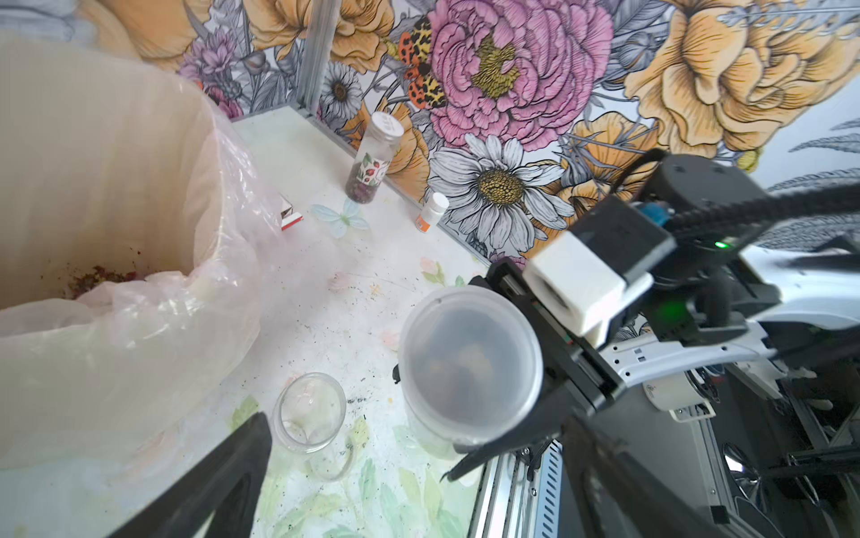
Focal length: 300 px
For my lab report, what is the width of the jar at (380, 141)?
0.064m
How big is the jar at (380, 141) along its longest side?
0.175m
depth of the jar at (380, 141)
0.543m
